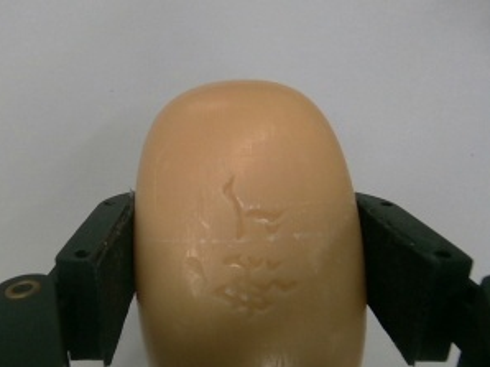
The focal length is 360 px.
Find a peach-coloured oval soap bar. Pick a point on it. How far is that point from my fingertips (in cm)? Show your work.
Where the fingertips would meet: at (236, 221), depth ≈ 11.4 cm
Peach-coloured oval soap bar: at (250, 280), depth ≈ 7.4 cm
Ahead = object depth - fingertip depth = 7.4 - 11.4 = -4.0 cm
Right of the fingertips ≈ 0.0 cm
Down from the fingertips ≈ 1.0 cm
Distance = √(ahead² + right² + down²) = √((-4.0)² + 0.0² + 1.0²) = 4.1 cm
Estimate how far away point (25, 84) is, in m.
0.172
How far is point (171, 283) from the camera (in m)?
0.077
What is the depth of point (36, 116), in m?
0.168
